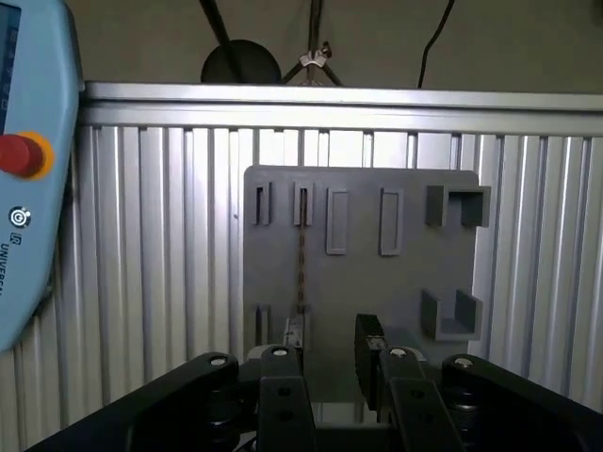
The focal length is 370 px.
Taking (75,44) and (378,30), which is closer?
(75,44)

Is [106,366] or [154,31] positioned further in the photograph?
[154,31]

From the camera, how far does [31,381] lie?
1.129ft

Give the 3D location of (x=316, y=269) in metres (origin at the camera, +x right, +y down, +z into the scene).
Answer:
(0.012, 0.035, 0.330)

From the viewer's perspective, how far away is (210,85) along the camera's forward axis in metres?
0.320

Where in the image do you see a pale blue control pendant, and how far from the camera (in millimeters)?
[28,188], 288 millimeters

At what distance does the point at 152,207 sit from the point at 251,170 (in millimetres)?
96

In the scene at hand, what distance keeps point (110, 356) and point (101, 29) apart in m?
1.066

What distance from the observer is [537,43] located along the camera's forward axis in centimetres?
108.6

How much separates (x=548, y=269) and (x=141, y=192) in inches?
14.86

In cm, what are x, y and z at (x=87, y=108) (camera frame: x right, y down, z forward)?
(-18.8, -10.6, 32.2)

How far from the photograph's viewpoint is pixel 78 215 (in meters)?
0.331

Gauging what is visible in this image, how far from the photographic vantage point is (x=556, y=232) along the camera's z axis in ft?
1.106

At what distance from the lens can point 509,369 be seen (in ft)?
1.142

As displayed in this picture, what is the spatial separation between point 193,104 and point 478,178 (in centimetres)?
25.8

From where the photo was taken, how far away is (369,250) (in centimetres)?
32.9

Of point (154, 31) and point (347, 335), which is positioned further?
point (154, 31)

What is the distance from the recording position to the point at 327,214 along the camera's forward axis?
31.8 cm
